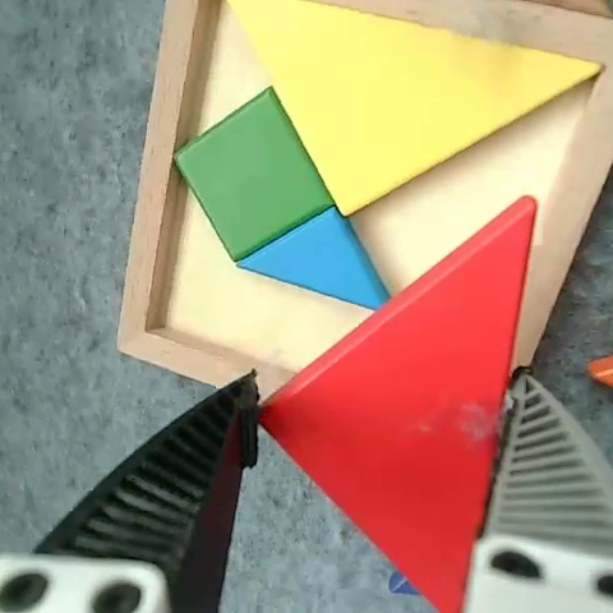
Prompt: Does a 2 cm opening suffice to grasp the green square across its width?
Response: no

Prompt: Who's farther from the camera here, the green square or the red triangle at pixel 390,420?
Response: the green square

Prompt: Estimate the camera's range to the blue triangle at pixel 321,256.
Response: 16.0 cm

